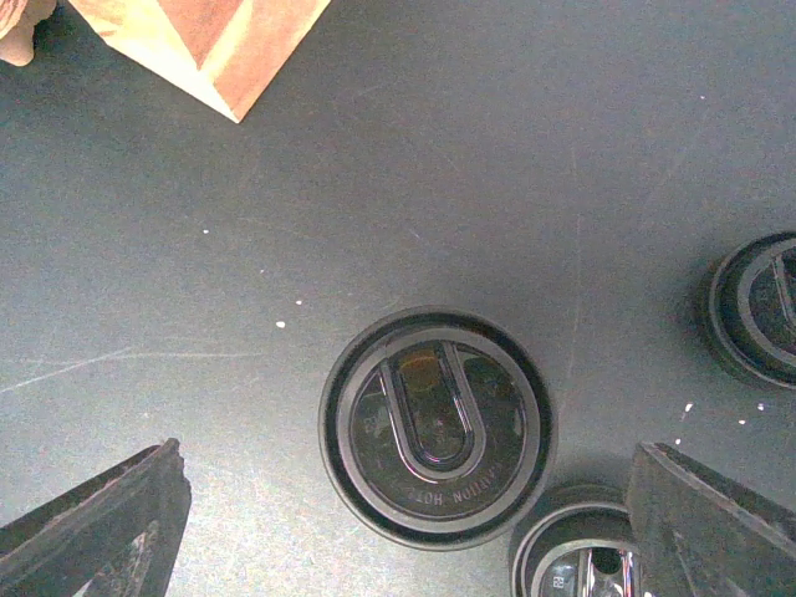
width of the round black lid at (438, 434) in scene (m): 0.086
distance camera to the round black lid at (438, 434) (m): 0.173
